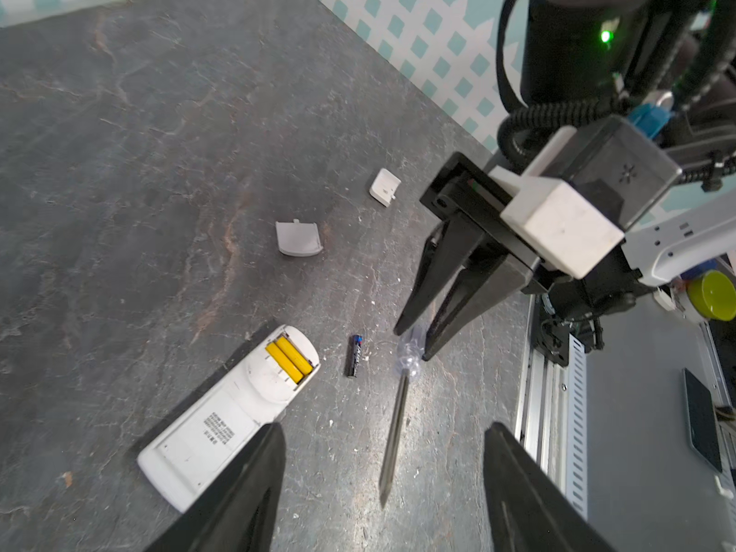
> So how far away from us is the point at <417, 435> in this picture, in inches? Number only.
13.3
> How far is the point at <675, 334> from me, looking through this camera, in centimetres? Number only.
67.4
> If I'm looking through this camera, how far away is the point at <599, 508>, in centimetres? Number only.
39.6
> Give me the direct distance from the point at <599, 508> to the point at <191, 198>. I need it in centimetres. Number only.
61.1
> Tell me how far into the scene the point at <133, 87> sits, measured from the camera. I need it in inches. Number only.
14.1
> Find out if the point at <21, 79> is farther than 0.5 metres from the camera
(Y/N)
N.
